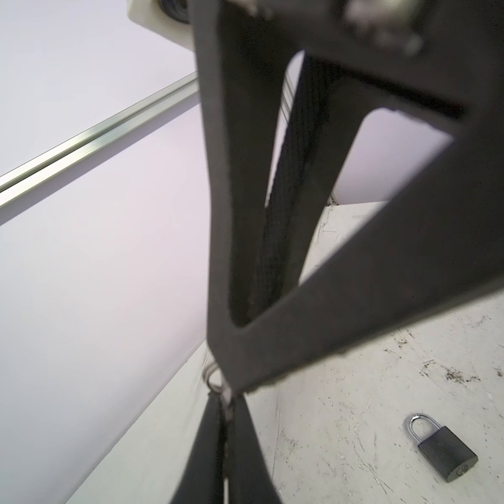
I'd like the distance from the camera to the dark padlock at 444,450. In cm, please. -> Depth: 24.5 cm.
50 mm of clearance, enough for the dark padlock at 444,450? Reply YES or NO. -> YES
